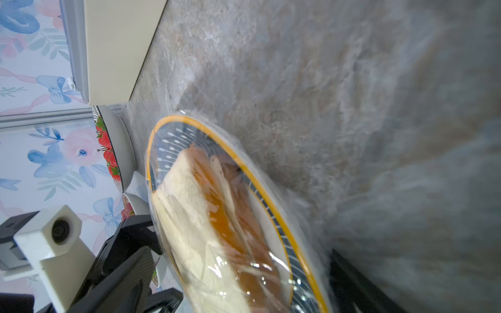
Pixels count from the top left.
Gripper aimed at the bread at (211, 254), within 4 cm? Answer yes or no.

yes

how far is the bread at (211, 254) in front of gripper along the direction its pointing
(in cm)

about 0.7 cm

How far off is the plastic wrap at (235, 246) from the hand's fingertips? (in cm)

about 0.6 cm

